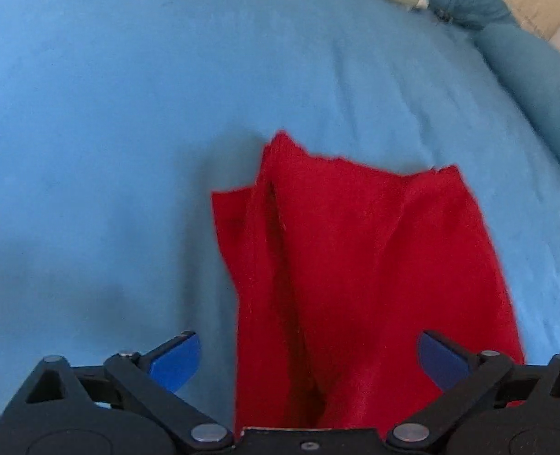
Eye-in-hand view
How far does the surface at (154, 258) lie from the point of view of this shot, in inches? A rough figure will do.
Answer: 7
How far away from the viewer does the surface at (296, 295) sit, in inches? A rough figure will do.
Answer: 7
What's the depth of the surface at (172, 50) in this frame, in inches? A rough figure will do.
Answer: 11
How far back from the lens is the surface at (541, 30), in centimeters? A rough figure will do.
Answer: 109
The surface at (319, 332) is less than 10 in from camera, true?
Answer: yes
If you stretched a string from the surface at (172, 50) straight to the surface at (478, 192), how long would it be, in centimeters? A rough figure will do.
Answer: 37
